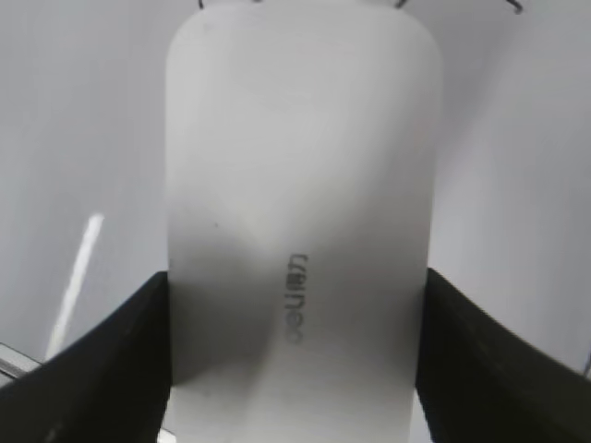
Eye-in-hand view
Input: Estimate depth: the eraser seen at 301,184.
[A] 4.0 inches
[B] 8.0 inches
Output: [A]
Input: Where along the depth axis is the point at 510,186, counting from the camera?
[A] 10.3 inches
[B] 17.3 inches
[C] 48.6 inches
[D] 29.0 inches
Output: [A]
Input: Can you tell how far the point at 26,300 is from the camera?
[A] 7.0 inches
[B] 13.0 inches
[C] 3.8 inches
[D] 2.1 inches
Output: [B]
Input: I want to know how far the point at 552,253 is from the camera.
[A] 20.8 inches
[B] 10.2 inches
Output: [B]
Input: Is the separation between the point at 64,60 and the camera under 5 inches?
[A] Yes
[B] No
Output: [B]
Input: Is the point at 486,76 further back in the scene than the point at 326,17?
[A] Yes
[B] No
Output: [A]
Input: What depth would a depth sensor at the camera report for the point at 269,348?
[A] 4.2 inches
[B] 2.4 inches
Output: [A]
